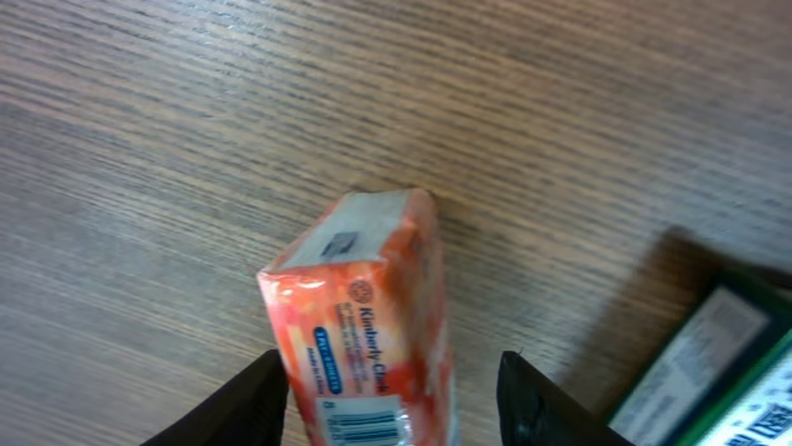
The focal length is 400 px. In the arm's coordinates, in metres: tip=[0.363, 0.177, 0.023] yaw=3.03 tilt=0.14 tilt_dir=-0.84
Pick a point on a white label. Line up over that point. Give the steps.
White label: pixel (727, 322)
Going straight down, the gripper lands at: (391, 369)
Offset right in the picture ~ 0.085 m
Offset up in the picture ~ 0.005 m
Picture right, in the arm's axes = (cos(yaw), sin(yaw)) = (cos(3.03), sin(3.03)) = (-0.994, 0.111)
Picture up, in the arm's axes = (-sin(yaw), cos(yaw)) = (-0.111, -0.994)
Move = offset right * picture right + offset up * picture up = 0.085 * (-0.994, 0.111) + 0.005 * (-0.111, -0.994) = (-0.085, 0.004) m
New position = tip + move = (0.363, 0.177) + (-0.085, 0.004) = (0.278, 0.181) m
Length of the move = sqrt((-0.085)**2 + 0.004**2) = 0.085 m
Lined up before the move (within 0.02 m)? 0.085 >= 0.02, so no
